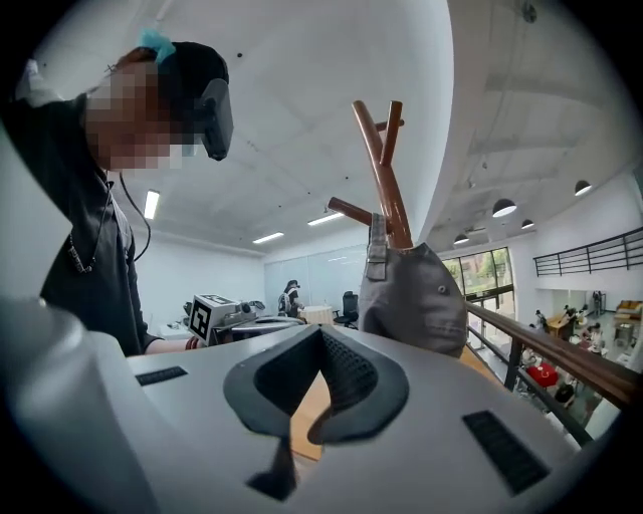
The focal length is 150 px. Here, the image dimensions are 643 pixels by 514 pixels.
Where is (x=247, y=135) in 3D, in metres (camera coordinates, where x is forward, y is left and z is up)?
(1.813, 1.137, 1.786)

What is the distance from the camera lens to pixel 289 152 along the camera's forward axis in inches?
90.91

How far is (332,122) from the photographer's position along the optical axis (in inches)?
72.12

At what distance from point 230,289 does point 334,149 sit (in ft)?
15.635

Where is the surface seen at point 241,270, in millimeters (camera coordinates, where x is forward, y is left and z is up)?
(4818, 2780, -579)

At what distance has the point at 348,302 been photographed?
367.0 cm

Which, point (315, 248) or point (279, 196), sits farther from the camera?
point (315, 248)

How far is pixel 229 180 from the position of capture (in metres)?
2.686

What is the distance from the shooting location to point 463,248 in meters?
4.260

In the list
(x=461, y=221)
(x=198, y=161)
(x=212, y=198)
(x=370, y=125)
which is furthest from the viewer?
(x=461, y=221)

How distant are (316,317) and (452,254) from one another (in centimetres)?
500.7

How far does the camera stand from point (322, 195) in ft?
12.040

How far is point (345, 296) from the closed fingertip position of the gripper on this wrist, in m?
3.826

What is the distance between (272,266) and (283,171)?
341.8 cm

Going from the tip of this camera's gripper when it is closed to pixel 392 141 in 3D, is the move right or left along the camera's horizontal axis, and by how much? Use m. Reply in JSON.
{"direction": "right", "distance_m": 0.103}

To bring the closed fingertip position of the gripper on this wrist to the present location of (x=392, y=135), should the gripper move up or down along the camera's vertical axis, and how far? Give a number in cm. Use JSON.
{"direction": "up", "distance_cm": 21.7}

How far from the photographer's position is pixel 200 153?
1.844 m

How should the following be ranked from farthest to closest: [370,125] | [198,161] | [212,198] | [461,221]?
[461,221] → [212,198] → [198,161] → [370,125]

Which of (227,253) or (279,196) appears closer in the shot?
(279,196)

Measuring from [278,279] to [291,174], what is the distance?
134.39 inches

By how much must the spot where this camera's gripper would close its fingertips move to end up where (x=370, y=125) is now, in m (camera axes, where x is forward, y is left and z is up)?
(0.113, -0.091, 0.282)

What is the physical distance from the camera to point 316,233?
457.2cm

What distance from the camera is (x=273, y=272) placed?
203.86 inches

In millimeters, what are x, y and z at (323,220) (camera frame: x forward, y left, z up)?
(3184, 6, 706)

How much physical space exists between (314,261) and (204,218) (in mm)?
3588

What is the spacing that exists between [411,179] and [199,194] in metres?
4.850
